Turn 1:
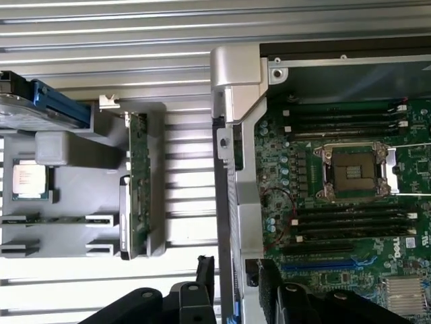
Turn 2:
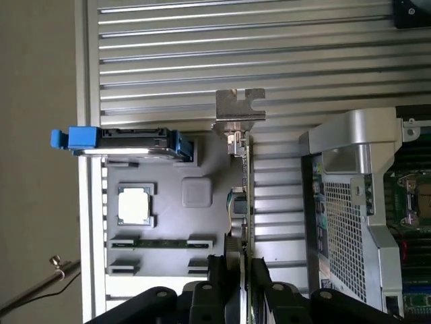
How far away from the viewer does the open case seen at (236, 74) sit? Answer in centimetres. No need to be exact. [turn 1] 20 centimetres
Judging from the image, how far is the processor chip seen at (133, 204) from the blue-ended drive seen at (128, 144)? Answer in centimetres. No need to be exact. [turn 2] 16 centimetres
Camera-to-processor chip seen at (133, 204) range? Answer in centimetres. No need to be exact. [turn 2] 38 centimetres
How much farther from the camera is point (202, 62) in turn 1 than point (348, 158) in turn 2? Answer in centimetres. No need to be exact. 11 centimetres
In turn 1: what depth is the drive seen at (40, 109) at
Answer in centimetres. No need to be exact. 25 centimetres
